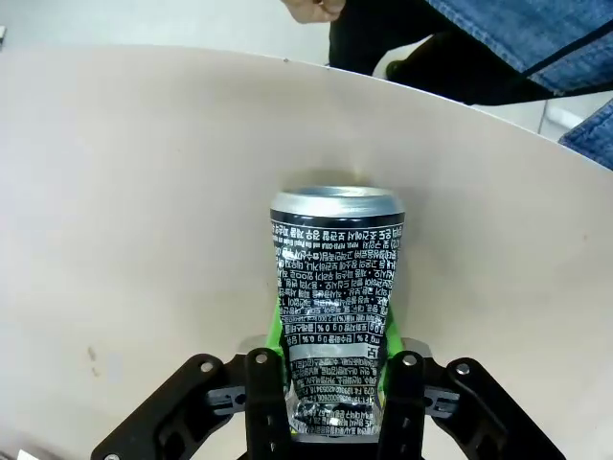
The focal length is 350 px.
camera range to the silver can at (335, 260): 11.4 centimeters
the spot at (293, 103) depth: 14.3 centimeters
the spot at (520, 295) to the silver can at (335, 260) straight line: 13.4 centimeters
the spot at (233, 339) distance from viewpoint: 17.7 centimeters
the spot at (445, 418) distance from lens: 9.6 centimeters
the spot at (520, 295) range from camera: 17.3 centimeters
